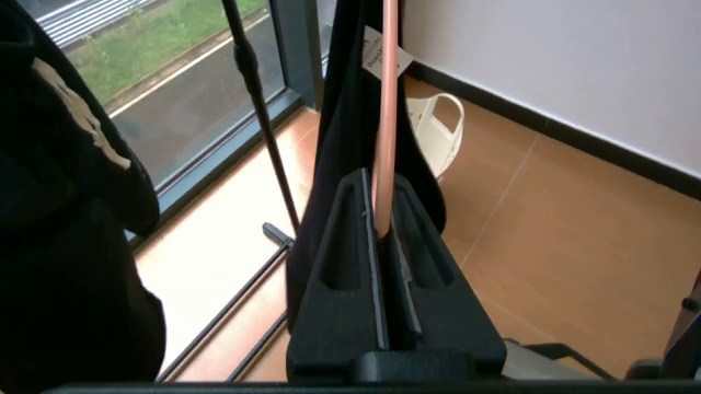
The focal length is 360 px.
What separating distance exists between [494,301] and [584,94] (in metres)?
0.83

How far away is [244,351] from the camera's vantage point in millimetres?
1039

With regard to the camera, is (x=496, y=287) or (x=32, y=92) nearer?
(x=32, y=92)

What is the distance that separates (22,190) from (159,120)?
3.376 ft

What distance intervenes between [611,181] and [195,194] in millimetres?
1576

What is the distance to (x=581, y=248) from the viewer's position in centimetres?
118.1

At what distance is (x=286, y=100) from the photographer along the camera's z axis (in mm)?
1581

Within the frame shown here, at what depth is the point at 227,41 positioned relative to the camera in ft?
4.06

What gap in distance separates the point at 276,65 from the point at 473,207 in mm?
988

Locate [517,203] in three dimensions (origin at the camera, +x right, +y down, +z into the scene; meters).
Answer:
(0.626, 0.025, 1.299)

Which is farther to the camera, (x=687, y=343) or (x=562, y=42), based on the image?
(x=562, y=42)

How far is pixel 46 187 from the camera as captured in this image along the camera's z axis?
328 millimetres

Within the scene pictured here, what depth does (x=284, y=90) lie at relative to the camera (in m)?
1.60

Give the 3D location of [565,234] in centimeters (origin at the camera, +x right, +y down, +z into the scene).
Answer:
(75.4, 13.3, 121.5)

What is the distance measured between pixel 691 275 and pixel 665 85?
0.60m

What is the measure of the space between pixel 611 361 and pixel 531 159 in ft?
2.45

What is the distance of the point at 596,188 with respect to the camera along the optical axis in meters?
1.31

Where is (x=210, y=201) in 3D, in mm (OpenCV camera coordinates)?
(-517, 21, 1351)

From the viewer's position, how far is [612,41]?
1124mm

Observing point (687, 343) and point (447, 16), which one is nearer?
point (687, 343)

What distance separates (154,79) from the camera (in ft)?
3.70
